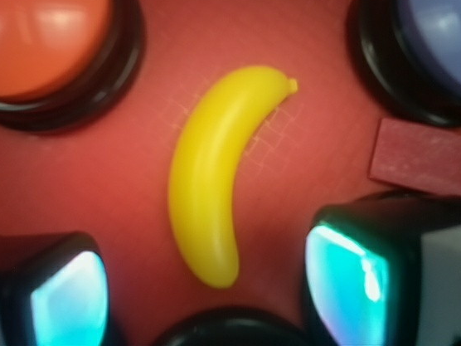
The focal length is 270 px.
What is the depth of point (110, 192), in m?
0.116
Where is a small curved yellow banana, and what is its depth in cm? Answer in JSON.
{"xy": [224, 121], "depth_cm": 10.1}
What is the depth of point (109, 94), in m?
0.112
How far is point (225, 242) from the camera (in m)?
0.101
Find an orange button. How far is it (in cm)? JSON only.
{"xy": [36, 6], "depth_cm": 9.0}
